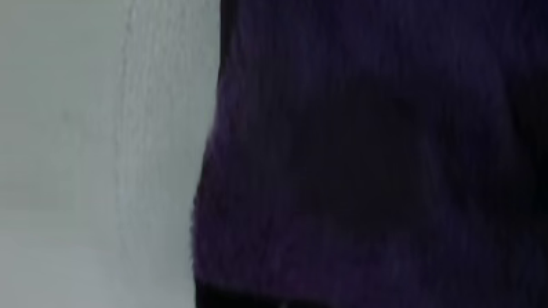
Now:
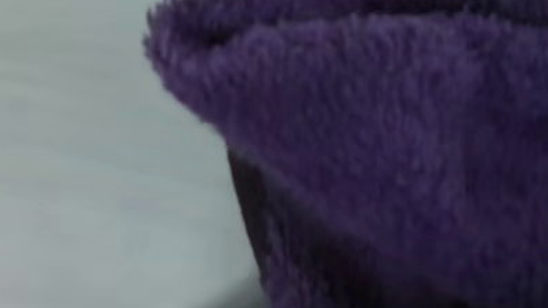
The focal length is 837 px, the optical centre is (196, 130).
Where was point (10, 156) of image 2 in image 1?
out of view
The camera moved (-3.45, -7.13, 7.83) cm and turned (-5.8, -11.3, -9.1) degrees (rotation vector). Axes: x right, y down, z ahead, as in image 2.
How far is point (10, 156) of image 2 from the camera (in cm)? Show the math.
Match in image 1: out of view, so can't triangulate
Estimated depth ≈ 14.7 cm
